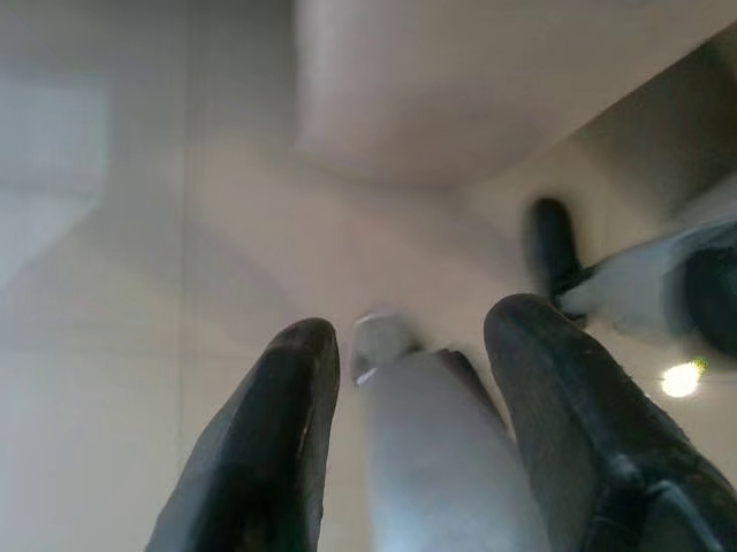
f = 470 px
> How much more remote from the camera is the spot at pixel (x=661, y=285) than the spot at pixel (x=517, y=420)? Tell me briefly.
About 23.1 cm further away.
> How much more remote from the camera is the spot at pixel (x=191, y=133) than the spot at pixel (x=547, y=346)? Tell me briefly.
About 52.5 cm further away.
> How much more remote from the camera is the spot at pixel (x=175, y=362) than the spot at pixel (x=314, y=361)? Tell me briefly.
About 52.3 cm further away.
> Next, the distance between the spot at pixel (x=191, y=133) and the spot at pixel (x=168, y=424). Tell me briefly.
Straight line: 37.6 cm.
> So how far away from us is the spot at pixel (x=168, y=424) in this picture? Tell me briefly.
Looks like 60.2 cm.
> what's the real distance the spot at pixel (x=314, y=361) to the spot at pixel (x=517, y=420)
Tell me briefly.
Estimated: 3.9 cm.
